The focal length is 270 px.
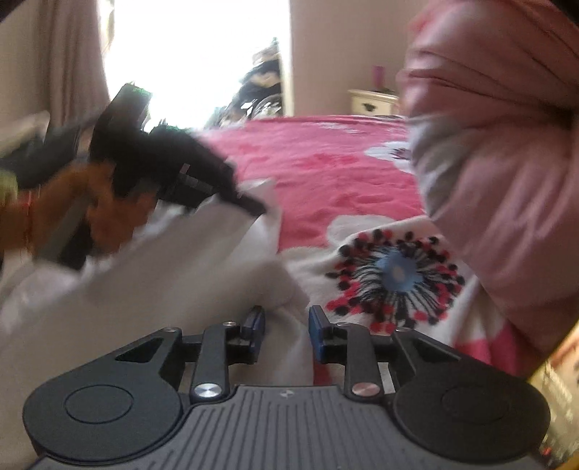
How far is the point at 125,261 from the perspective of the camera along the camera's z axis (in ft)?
0.660

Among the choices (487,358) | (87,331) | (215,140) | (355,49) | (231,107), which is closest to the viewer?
(487,358)

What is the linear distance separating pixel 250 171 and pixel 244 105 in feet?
5.841

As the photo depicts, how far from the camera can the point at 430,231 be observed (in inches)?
8.94

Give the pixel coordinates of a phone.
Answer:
(557,380)

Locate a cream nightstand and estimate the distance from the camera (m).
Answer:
(373, 101), 1.135 m

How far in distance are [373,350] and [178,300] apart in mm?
136

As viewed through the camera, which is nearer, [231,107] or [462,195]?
[462,195]

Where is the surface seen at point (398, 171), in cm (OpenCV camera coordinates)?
(16.4, -12.0, 37.7)

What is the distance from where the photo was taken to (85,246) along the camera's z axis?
0.649 feet

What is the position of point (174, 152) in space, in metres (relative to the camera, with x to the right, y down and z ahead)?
(-0.100, -0.084, 0.206)

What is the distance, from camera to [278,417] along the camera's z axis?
49 mm

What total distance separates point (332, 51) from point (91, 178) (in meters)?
1.610

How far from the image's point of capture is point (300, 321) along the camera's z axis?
0.164 meters

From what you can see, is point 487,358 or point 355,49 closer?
point 487,358

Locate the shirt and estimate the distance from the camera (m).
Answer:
(163, 275), 0.189 m

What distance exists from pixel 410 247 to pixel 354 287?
0.071 meters

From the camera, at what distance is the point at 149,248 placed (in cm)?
20.9

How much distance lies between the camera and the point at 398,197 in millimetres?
303

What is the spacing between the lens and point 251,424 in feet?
0.154
